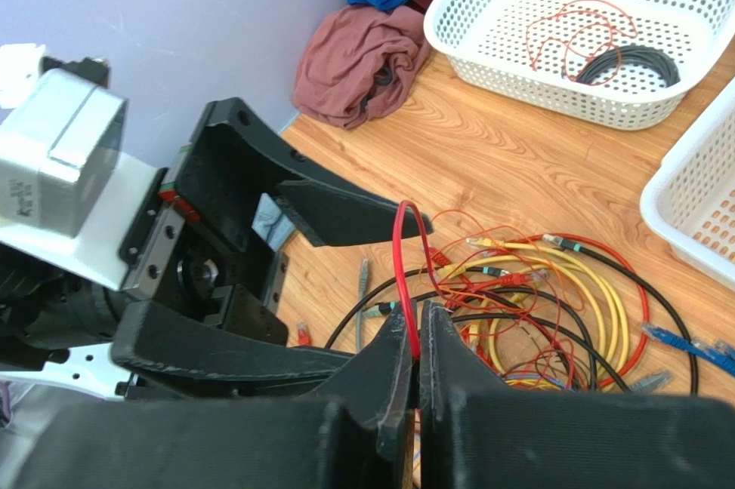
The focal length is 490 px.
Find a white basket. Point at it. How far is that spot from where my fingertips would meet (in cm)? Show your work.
Where the fingertips would meet: pixel (414, 312), depth ~ 14.9 cm
White basket: pixel (478, 15), depth ~ 71.5 cm
Ahead = object depth - fingertip depth = 71.5 - 14.9 = 56.6 cm
Right of the fingertips ~ 9.2 cm
Down from the fingertips ~ -37.2 cm
Total distance = sqrt(ahead**2 + right**2 + down**2) = sqrt(56.6**2 + 9.2**2 + (-37.2)**2) = 68.4 cm
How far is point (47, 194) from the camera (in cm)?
15.5
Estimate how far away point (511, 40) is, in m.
0.692
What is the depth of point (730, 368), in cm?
44.4
